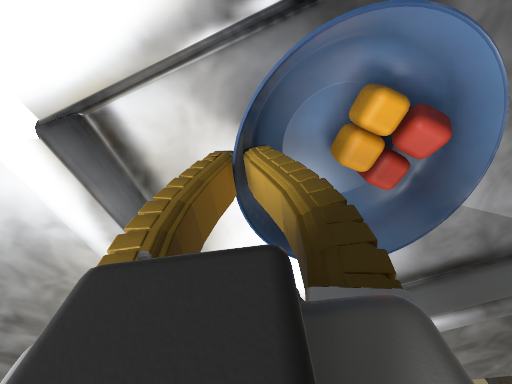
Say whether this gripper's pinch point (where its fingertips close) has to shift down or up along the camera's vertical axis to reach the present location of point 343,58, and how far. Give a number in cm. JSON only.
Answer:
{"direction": "up", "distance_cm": 7.3}

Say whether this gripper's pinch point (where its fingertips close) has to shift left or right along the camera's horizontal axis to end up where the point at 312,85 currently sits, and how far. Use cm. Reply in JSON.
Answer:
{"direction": "right", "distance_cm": 5.0}

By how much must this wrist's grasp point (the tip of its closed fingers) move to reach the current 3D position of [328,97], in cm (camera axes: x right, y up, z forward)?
(6.4, 5.5, 1.4)

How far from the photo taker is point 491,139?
0.162 metres

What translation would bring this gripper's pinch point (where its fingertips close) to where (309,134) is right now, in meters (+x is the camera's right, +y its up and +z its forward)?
(0.053, 0.030, 0.028)

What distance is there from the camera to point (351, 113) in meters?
0.180

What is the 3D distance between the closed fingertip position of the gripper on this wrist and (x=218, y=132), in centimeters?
5.3

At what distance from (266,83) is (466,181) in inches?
6.62

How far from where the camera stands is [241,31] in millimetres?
164

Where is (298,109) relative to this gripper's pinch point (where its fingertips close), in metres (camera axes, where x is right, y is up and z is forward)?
(0.042, 0.047, 0.017)

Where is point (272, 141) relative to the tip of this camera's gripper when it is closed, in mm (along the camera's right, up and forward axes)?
(22, 23, 23)

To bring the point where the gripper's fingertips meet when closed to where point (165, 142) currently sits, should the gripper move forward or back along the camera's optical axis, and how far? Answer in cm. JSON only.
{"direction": "forward", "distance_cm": 3.7}

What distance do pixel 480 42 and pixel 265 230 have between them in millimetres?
169

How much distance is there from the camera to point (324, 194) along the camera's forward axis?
0.328ft

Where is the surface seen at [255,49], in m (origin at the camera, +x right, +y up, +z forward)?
(0.000, 0.102, 0.173)

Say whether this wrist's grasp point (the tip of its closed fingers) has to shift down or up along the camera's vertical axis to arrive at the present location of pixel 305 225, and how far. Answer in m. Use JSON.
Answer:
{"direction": "down", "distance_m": 0.029}

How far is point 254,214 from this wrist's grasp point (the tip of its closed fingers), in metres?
0.037

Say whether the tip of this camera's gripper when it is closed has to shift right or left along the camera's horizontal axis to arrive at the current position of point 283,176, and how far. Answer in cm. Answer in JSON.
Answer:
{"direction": "right", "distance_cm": 2.3}

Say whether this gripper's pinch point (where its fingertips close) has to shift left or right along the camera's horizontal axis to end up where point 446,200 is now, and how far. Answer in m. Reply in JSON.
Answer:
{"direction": "right", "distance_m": 0.160}

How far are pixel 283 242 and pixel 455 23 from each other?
169 mm
